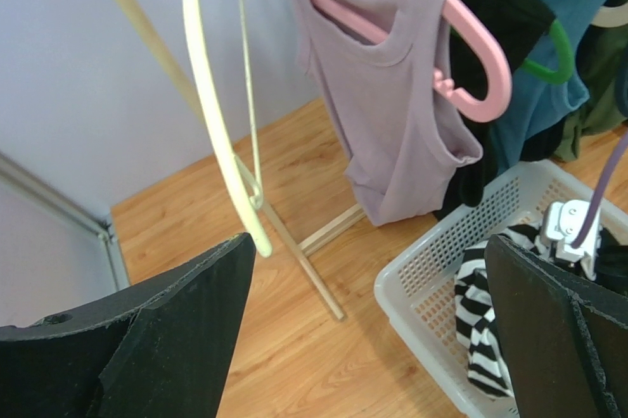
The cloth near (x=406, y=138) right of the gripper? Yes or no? yes
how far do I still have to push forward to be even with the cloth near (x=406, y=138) 253 millimeters
